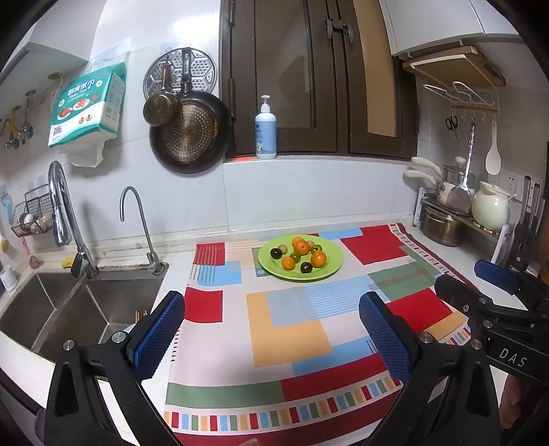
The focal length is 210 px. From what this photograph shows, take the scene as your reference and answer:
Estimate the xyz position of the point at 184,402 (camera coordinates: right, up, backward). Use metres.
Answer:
(-0.119, -0.231, -0.199)

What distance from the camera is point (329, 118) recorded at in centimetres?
57.5

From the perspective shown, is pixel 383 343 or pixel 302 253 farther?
pixel 302 253

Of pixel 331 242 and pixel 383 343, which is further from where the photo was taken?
pixel 331 242

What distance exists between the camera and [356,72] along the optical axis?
20.06 inches

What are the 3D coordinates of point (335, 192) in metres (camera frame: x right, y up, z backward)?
(0.192, 0.125, -0.614)

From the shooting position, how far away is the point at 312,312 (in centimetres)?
36.9

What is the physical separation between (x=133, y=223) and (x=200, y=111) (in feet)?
1.255

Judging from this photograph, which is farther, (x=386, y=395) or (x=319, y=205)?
(x=319, y=205)

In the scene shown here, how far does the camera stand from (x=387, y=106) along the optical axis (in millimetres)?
585

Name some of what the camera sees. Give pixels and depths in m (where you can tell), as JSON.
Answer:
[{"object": "patchwork cloth", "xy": [288, 329], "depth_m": 0.335}, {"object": "green plate", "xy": [331, 271], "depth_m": 0.459}, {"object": "sink", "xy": [78, 308]}]

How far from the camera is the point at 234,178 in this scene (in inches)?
21.57

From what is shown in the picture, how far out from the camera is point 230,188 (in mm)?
557

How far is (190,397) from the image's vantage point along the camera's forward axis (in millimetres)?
209

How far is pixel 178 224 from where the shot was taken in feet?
1.881

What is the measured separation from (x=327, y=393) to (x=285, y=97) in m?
0.710

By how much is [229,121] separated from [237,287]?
399 mm

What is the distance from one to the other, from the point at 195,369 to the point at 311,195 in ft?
1.722
